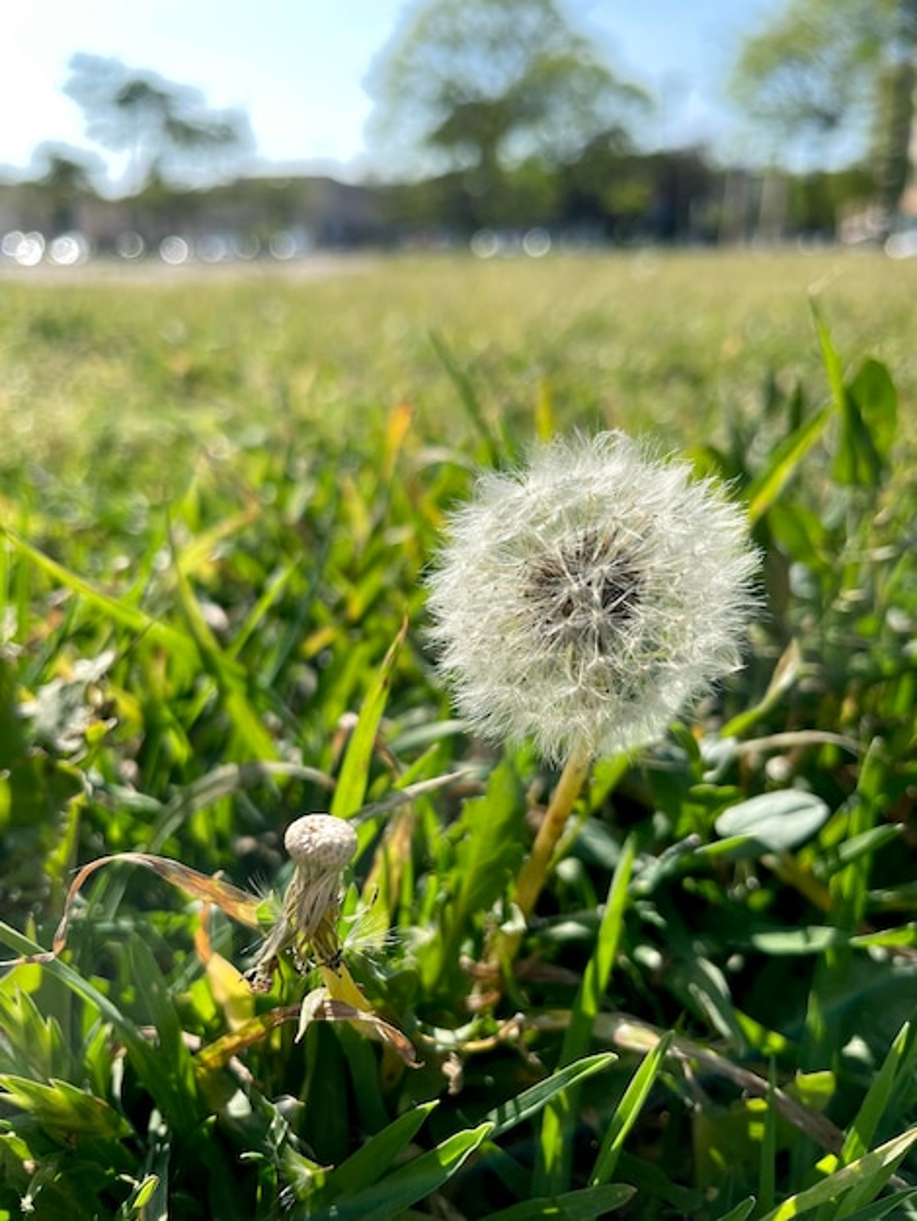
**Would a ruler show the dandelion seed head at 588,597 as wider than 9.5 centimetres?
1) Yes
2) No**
2

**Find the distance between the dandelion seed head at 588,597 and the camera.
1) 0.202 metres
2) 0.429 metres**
1

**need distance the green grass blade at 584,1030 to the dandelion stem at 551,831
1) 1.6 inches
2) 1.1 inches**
2

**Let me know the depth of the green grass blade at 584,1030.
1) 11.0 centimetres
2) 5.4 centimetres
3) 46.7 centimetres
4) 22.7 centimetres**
4

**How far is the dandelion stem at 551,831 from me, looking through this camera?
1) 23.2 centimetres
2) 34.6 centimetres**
1

